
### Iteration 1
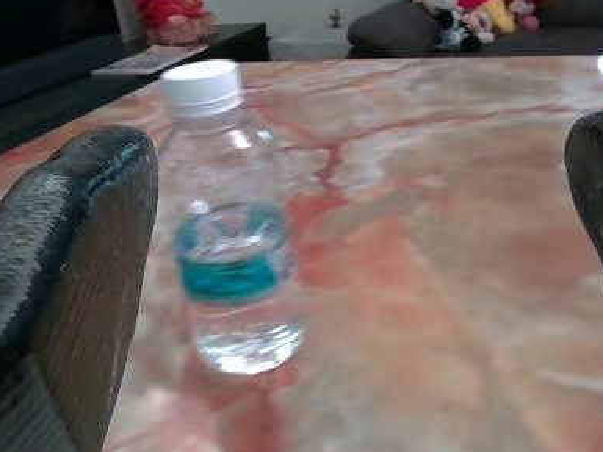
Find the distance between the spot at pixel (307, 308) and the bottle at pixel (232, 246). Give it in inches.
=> 3.4 inches
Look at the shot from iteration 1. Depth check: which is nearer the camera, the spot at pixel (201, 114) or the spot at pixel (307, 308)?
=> the spot at pixel (201, 114)

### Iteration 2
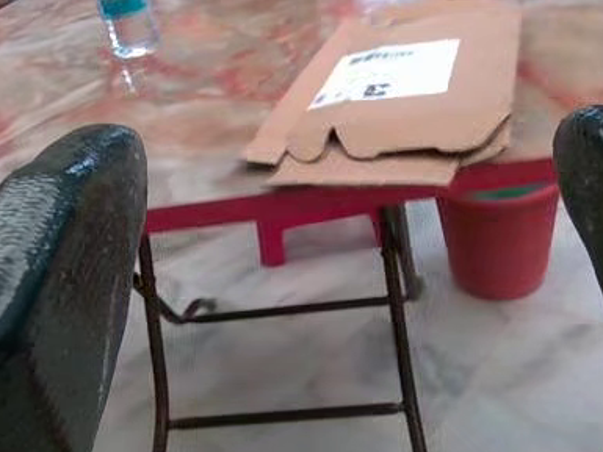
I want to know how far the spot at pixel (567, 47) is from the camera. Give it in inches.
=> 17.0 inches
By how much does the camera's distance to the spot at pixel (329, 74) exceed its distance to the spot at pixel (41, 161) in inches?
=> 15.2 inches
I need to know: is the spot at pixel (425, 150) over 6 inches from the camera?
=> yes

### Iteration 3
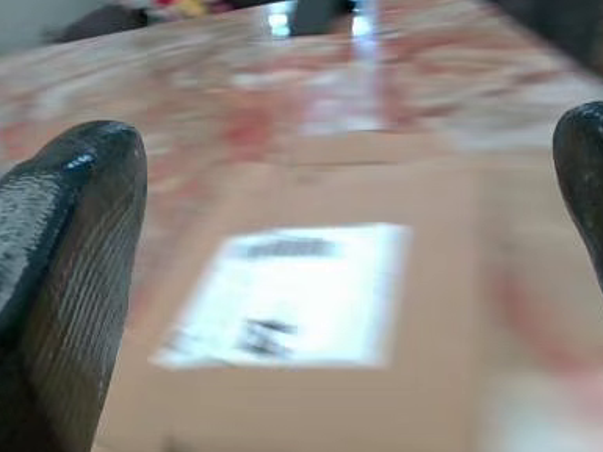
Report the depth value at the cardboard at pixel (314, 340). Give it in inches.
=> 10.2 inches
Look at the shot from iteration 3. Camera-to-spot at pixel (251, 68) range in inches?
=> 25.9 inches
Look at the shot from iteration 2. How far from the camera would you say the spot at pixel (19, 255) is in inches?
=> 2.4 inches
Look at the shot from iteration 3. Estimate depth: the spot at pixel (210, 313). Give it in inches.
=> 11.4 inches
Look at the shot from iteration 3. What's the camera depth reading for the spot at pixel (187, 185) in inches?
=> 16.9 inches
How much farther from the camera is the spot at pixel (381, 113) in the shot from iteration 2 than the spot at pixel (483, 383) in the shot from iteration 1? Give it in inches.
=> 4.5 inches
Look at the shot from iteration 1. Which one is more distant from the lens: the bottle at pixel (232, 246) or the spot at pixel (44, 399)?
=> the bottle at pixel (232, 246)
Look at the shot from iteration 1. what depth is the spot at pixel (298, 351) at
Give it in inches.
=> 11.8 inches
